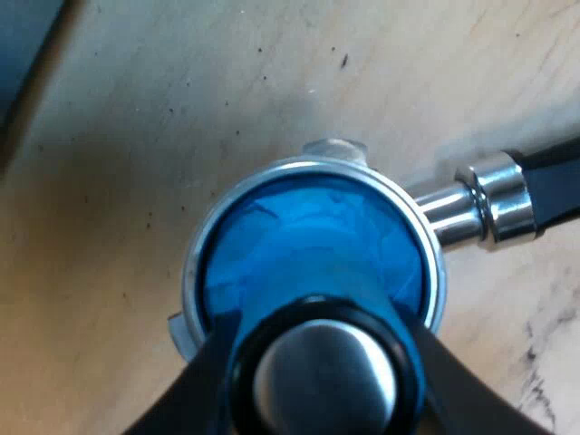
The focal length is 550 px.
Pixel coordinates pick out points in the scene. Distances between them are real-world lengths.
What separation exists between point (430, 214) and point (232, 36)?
70mm

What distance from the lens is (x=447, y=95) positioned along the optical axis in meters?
0.155

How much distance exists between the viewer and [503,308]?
16.4 cm

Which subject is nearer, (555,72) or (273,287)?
(273,287)

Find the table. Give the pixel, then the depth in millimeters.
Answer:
[127,199], 150 millimeters

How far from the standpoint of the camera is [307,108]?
152mm

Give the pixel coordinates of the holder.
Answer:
(433, 272)

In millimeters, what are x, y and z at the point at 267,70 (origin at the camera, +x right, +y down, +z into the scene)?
(-8, -44, 150)

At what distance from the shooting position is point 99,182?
0.149 m

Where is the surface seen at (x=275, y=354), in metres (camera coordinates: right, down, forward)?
(-0.003, 0.016, 0.070)

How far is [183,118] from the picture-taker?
0.489 ft

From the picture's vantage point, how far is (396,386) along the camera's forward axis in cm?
7.2

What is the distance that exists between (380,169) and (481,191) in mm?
30

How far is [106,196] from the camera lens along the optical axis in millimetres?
149

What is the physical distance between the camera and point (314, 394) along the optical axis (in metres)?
0.070

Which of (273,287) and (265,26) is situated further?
(265,26)

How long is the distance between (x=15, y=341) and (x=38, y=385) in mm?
14

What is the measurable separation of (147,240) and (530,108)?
0.375ft

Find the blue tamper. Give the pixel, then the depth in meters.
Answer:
[308,245], 0.099 meters
